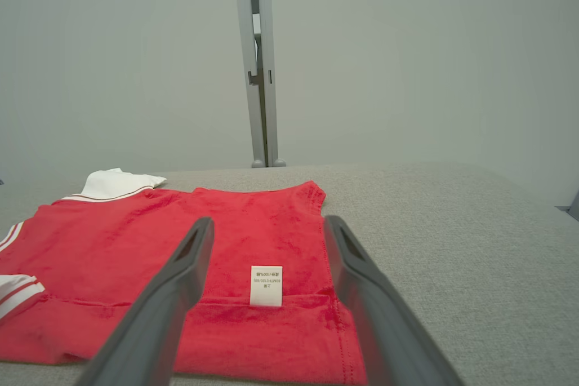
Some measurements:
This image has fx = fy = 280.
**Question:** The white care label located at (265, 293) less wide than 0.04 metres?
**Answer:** yes

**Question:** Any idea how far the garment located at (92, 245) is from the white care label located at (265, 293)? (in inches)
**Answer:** About 8.8 inches apart.

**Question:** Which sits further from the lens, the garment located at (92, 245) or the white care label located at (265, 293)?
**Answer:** The garment is more distant.

